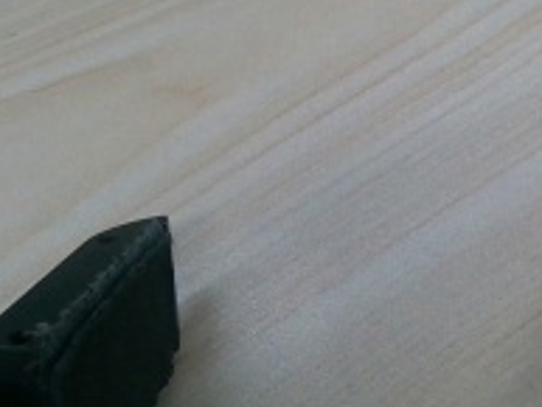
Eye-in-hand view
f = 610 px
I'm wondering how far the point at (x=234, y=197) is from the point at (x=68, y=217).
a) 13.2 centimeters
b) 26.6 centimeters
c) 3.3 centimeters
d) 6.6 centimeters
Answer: c)
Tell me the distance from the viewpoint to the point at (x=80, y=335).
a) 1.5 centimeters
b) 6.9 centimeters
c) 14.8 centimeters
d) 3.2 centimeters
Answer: b)
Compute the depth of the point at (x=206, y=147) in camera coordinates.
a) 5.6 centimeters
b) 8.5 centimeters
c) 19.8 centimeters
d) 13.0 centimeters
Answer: d)
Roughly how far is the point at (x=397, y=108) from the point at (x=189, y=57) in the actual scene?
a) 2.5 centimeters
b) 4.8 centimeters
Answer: b)
